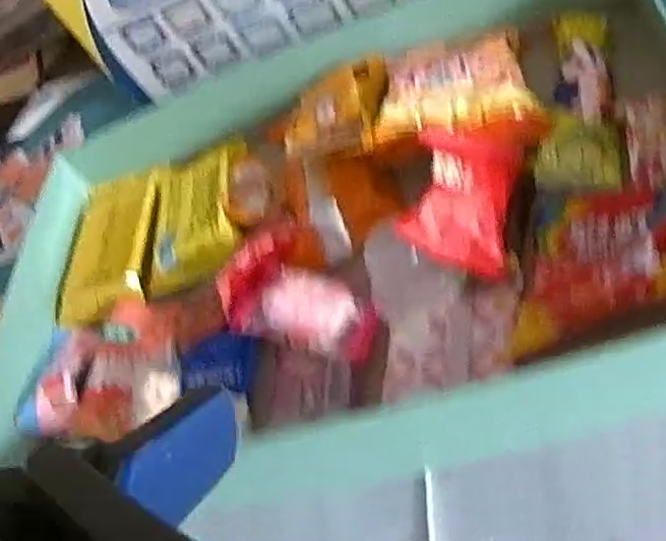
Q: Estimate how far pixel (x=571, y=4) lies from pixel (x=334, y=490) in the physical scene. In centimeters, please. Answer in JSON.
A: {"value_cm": 28.0}
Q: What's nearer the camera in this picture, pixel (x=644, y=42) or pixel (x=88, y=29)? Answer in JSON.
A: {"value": "pixel (x=644, y=42)"}
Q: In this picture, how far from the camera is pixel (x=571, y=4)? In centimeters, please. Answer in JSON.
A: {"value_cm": 38.0}
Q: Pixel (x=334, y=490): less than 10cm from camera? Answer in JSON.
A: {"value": false}
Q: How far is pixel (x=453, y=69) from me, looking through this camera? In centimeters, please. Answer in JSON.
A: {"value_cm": 35.1}
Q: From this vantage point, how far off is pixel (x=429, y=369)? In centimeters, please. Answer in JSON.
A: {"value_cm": 30.5}
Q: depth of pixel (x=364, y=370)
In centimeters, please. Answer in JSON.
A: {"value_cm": 33.1}
